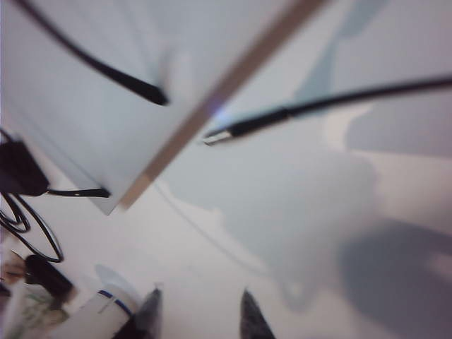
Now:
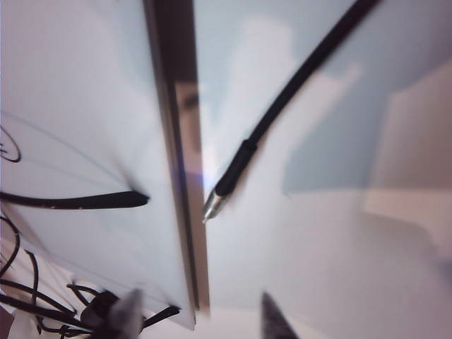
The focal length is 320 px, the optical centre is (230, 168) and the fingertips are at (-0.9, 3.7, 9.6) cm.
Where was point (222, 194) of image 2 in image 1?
[233, 134]
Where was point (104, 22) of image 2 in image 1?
out of view
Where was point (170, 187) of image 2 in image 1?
[192, 106]
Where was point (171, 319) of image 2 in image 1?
[92, 200]
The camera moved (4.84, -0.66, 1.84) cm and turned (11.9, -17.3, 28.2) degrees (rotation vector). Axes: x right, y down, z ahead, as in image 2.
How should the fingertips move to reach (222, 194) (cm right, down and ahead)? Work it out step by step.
Match in image 1: (233, 134)
Lens distortion: small
Without the rotation = (233, 134) rotated by (-11.9, 17.3, -28.2) degrees = (328, 177)
Parallax in x = 328 − 222 = 106 px
Pixels from centre = 328 − 230 = 98 px
Depth = (focal length × move right − pixels from centre × move ahead) ÷ parallax = (320 × 4.84 − 98 × 1.84) ÷ 106 = (1548.8 − 180.32) ÷ 106 = 1368.48 ÷ 106 = 12.9 cm
Right of the camera = (x − centre x) × depth ÷ focal length = (222 − 230) × 12.9 ÷ 320 = -0.3 cm
Down from the camera = (y − centre y) × depth ÷ focal length = (194 − 168) × 12.9 ÷ 320 = 1.0 cm
From the fingertips = (right, down, depth) − fingertips = (-0.3, 1.0, 12.9) − (-0.9, 3.7, 9.6) = (0.6, -2.7, 3.3) cm
Between the fingers? no
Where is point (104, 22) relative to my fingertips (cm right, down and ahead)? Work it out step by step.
Match in image 1: out of view, so can't triangulate
Depth by eye ≈ 9.3 cm
Right of the camera = (x − centre x) × depth ÷ focal length = (104 − 230) × 9.3 ÷ 320 = -3.7 cm
Down from the camera = (y − centre y) × depth ÷ focal length = (22 − 168) × 9.3 ÷ 320 = -4.2 cm
From the fingertips = (right, down, depth) − fingertips = (-3.7, -4.2, 9.3) − (-0.9, 3.7, 9.6) = (-2.8, -7.9, -0.3) cm
Between the fingers? no
